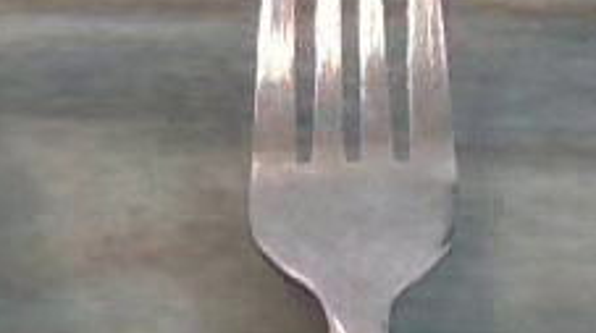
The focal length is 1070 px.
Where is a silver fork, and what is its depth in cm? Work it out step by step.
Pixel: (355, 229)
Edge pixels: (258, 245), (447, 245)
Size in the image = 447 - 258 = 189 px
Actual size ≈ 2.1 cm
Distance = focal length · actual size / size in the image = 1070 · 2.1 / 189 = 11.9 cm
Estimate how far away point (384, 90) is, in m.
0.136
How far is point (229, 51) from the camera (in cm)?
14.0
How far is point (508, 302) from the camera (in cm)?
11.2
